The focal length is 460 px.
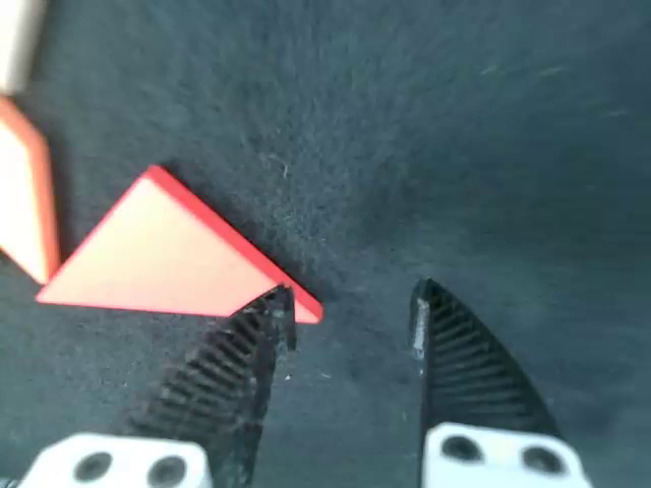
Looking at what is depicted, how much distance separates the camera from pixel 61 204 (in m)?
0.14

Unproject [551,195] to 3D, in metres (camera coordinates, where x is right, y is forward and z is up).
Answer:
(0.065, 0.129, 0.011)

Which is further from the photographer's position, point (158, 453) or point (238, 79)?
point (238, 79)

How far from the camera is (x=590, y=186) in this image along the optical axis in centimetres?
12.7

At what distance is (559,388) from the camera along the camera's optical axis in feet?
0.55

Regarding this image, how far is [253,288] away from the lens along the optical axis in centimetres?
14.5

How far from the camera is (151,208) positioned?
0.13 metres

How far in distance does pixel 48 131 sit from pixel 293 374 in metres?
0.11

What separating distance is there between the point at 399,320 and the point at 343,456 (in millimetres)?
75

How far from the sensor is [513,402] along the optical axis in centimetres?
8.7

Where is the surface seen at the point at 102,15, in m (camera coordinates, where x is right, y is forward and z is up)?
(-0.052, 0.112, 0.053)

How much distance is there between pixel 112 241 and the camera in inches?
5.54

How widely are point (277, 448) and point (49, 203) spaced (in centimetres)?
12.8

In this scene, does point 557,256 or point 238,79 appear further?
point 557,256

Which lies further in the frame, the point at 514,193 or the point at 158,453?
the point at 514,193

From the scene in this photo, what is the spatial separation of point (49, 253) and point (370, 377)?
0.12 meters

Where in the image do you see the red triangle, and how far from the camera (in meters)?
(154, 255), 0.143 meters

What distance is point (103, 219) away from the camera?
141mm
